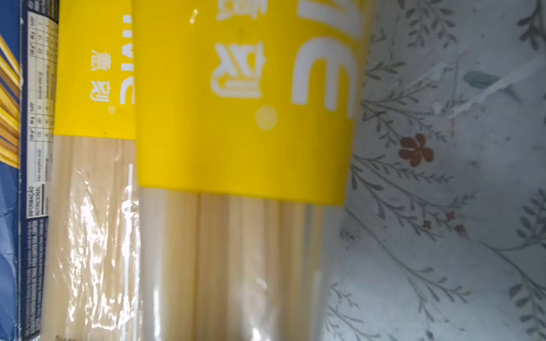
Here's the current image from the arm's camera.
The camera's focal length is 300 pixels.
<question>Does pixel <331, 295> appear deeper in the image than pixel <130, 63>?</question>
<answer>yes</answer>
<question>depth of pixel <113, 34>
[meters]</question>
<answer>0.129</answer>
<question>What distance is there between pixel <113, 34> and pixel <331, 295>, in meters?</question>
<answer>0.157</answer>
<question>From where this photo was taken, how far away is pixel <486, 32>, in meters?</question>
<answer>0.144</answer>
<question>Depth reading at pixel <460, 89>, in meters?</question>
<answer>0.146</answer>
<question>quick q: pixel <390, 246> under 0.3 metres from the cam?</question>
<answer>yes</answer>
